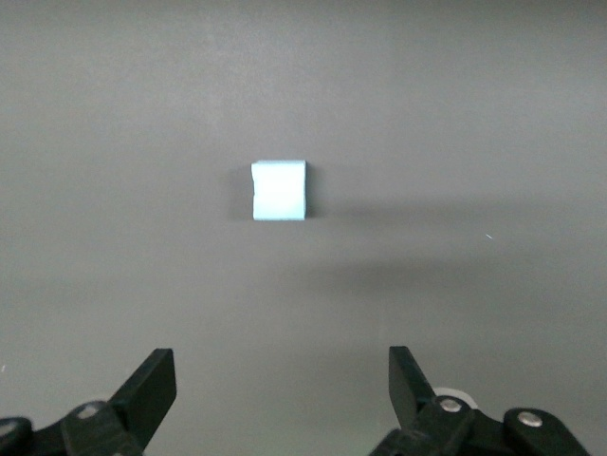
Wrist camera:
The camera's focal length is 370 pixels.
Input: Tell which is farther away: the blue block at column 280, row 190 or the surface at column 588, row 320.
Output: The surface at column 588, row 320
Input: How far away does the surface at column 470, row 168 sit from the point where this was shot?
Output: 18.1 inches
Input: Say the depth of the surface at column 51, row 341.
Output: 21.2 inches
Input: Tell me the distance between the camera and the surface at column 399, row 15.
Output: 16.4 inches
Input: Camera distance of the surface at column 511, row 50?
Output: 16.7 inches
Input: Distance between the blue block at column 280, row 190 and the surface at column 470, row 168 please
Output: 9.5 inches
